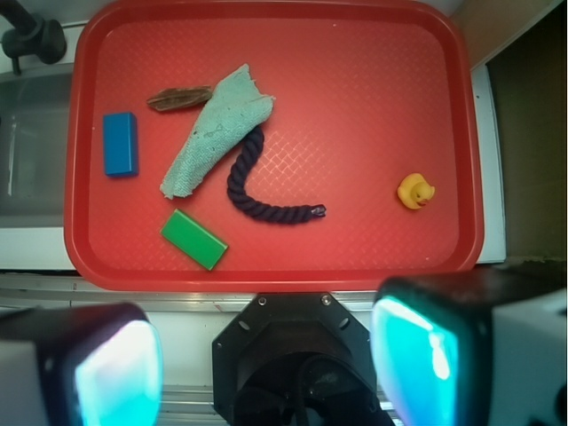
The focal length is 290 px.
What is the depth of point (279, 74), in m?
0.308
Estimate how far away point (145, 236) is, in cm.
29.3
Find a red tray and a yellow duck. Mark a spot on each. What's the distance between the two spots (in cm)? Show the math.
Red tray: pixel (355, 53), depth: about 31.2 cm
Yellow duck: pixel (414, 190), depth: about 29.2 cm
Gap in the image plane: about 16.1 cm
Depth gap = 31.2 - 29.2 = 2.0 cm
Straight-line distance = sqrt(gap in the image plane^2 + depth gap^2) = sqrt(16.1^2 + 2.0^2) = 16.2 cm
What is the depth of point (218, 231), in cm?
29.4
